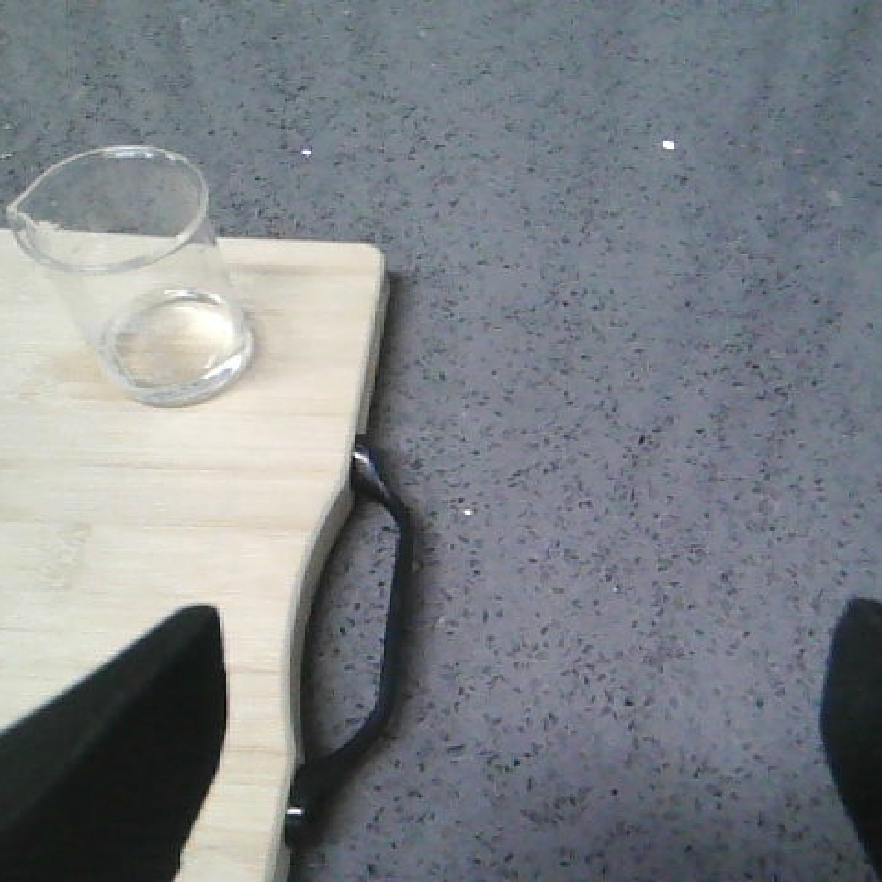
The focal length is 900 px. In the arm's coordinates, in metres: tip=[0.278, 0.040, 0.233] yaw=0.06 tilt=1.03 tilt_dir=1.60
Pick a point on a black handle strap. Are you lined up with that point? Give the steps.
Black handle strap: at (320, 772)
Spot straight below the gripper: (531, 878)
Gap right in the image ≈ -0.050 m
Gap up in the image ≈ 0.021 m
Image right, in the arm's axes = (cos(yaw), sin(yaw)) = (cos(0.06), sin(0.06)) = (0.998, 0.060)
Image up, in the arm's axes = (-sin(yaw), cos(yaw)) = (-0.060, 0.998)
Move = gap right · image right + gap up · image up = -0.050 · (0.998, 0.060) + 0.021 · (-0.060, 0.998) = (-0.051, 0.018) m
New position = tip + move = (0.278, 0.040) + (-0.051, 0.018) = (0.227, 0.058) m
Distance to move = √((-0.051)² + 0.018²) = 0.054 m
Lined up (within 0.02 m)? 0.054 ≥ 0.02, so no
